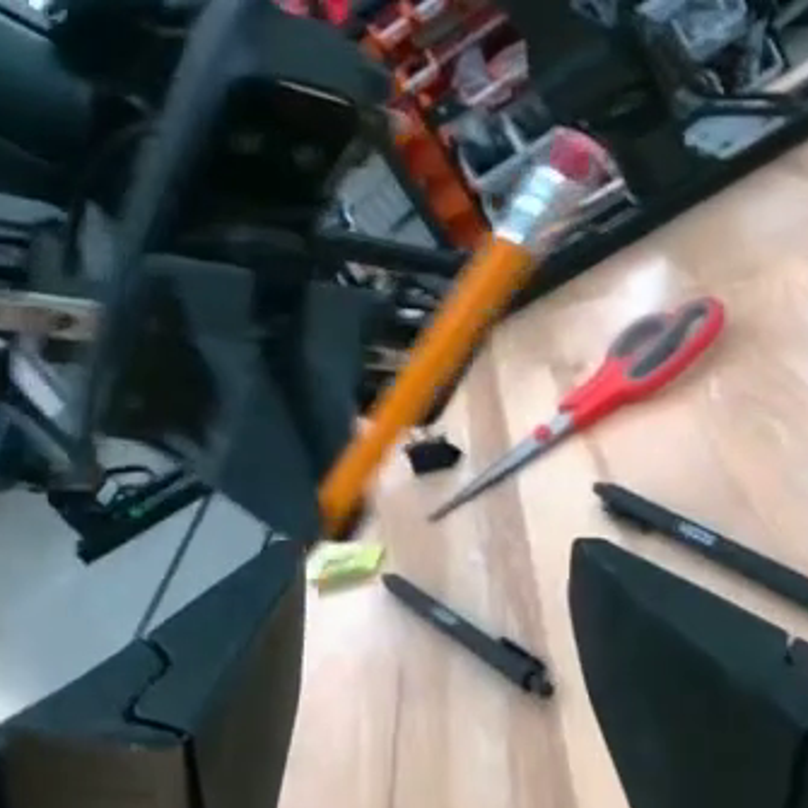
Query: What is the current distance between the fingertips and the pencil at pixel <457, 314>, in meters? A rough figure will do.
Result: I estimate 0.06 m.
